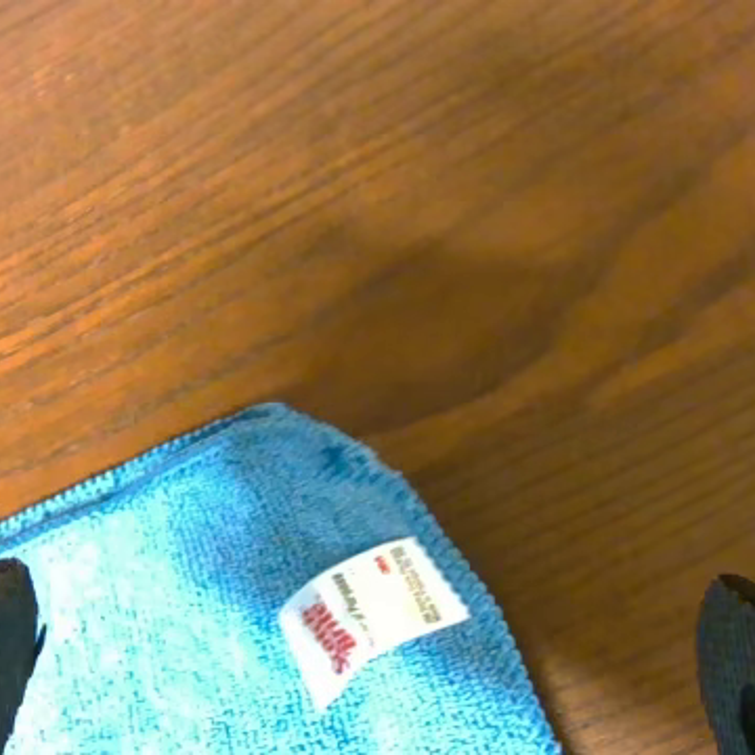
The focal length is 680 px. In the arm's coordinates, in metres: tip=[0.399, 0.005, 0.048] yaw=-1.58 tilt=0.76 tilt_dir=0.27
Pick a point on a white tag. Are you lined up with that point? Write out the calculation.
White tag: pixel (380, 598)
Spot straight below the gripper: (413, 612)
Offset right in the picture ≈ -0.007 m
Offset up in the picture ≈ 0.003 m
Picture right, in the arm's axes = (cos(yaw), sin(yaw)) = (cos(-1.58), sin(-1.58)) = (-0.009, -1.000)
Picture up, in the arm's axes = (-sin(yaw), cos(yaw)) = (1.000, -0.009)
Move = offset right * picture right + offset up * picture up = -0.007 * (-0.009, -1.000) + 0.003 * (1.000, -0.009) = (0.003, 0.007) m
Goal = tip + move = (0.399, 0.005) + (0.003, 0.007) = (0.402, 0.012) m
Distance to move = sqrt(0.003^2 + 0.007^2) = 0.008 m
Lined up (within 0.02 m)? 0.008 < 0.02, so yes
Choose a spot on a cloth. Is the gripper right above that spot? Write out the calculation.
Cloth: pixel (170, 552)
Spot straight below the gripper: (413, 612)
Offset right in the picture ≈ -0.056 m
Offset up in the picture ≈ 0.011 m
Picture right, in the arm's axes = (cos(yaw), sin(yaw)) = (cos(-1.58), sin(-1.58)) = (-0.009, -1.000)
Picture up, in the arm's axes = (-sin(yaw), cos(yaw)) = (1.000, -0.009)
Move = offset right * picture right + offset up * picture up = -0.056 * (-0.009, -1.000) + 0.011 * (1.000, -0.009) = (0.012, 0.056) m
Goal = tip + move = (0.399, 0.005) + (0.012, 0.056) = (0.411, 0.061) m
Distance to move = sqrt(0.012^2 + 0.056^2) = 0.057 m
Lined up (within 0.02 m)? 0.057 >= 0.02, so no
